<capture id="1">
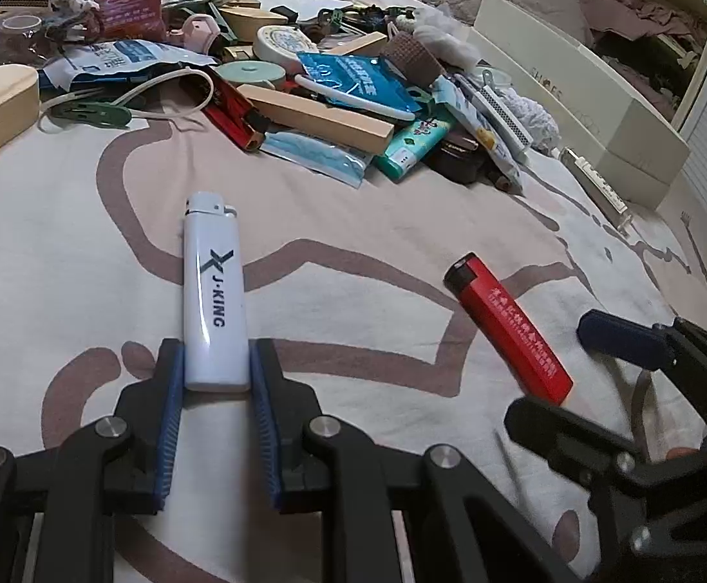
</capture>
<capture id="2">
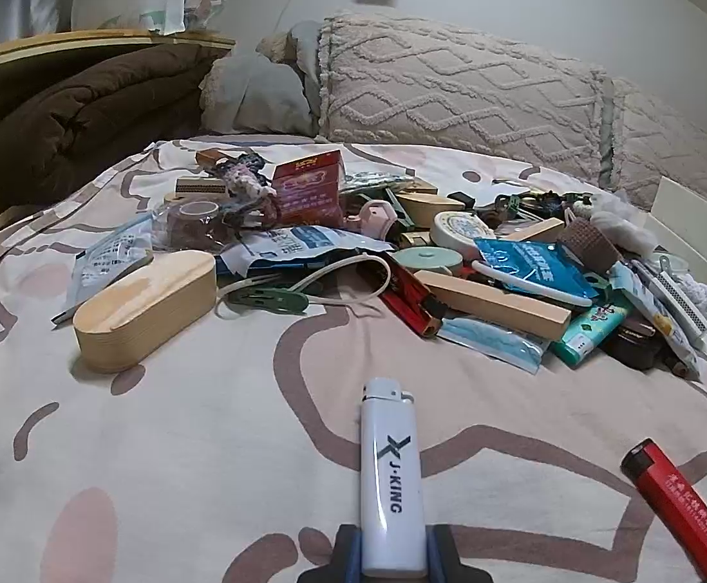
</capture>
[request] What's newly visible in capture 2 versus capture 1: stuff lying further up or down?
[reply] Up.
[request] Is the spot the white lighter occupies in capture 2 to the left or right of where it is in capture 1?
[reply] Right.
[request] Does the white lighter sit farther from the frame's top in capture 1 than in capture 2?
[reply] No.
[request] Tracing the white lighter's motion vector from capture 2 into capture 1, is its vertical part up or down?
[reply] Up.
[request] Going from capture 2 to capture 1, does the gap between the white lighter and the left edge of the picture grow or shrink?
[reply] Shrink.
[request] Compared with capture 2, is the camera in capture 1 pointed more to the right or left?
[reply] Right.
